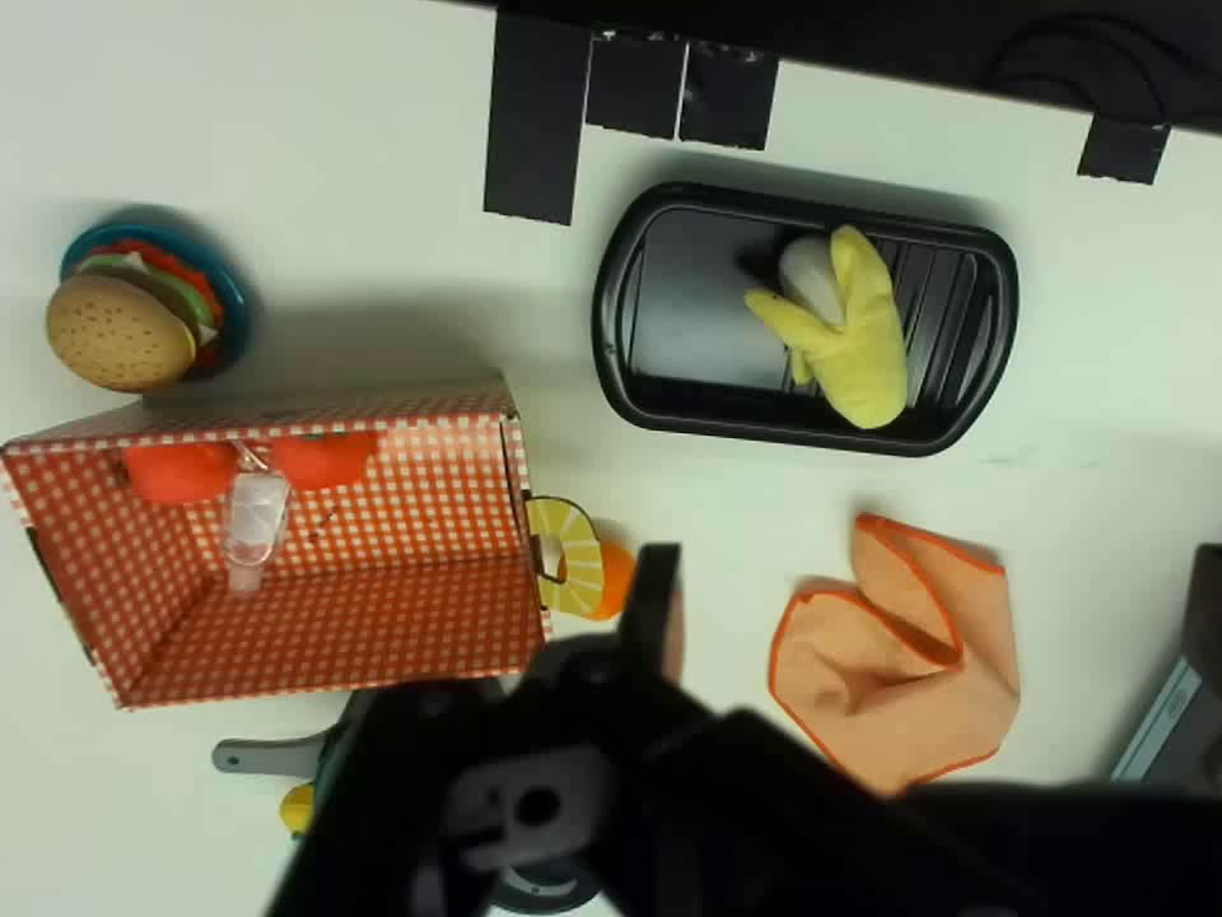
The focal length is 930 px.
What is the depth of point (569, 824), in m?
0.12
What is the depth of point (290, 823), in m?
0.68
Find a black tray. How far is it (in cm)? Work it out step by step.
Location: (689, 354)
Edges: (596, 298), (1011, 342)
Span in the image = √((1011 - 596)² + (342 - 298)²) = 417 px
Real span ≈ 25.5 cm
Depth = focal length · real span / span in the image = 930 · 25.5 / 417 = 56.9 cm
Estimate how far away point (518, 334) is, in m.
0.57
